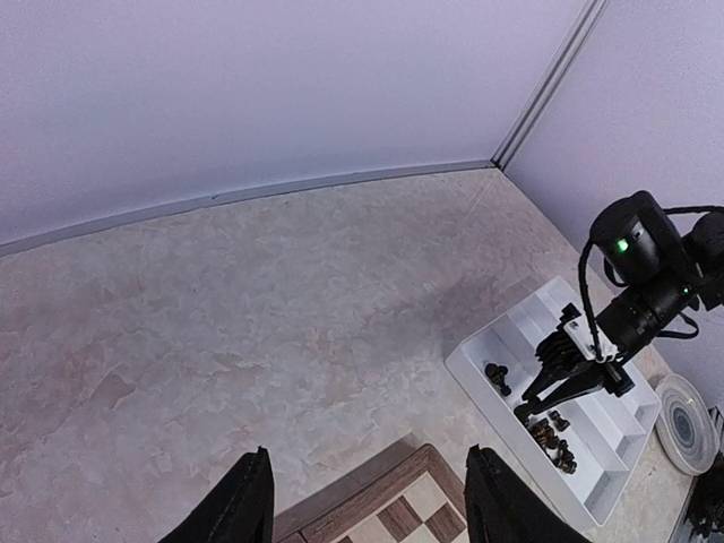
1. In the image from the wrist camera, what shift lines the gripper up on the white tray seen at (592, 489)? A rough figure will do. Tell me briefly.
About 271 mm right and 307 mm down.
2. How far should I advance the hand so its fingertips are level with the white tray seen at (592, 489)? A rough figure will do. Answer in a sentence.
It's 157 mm.
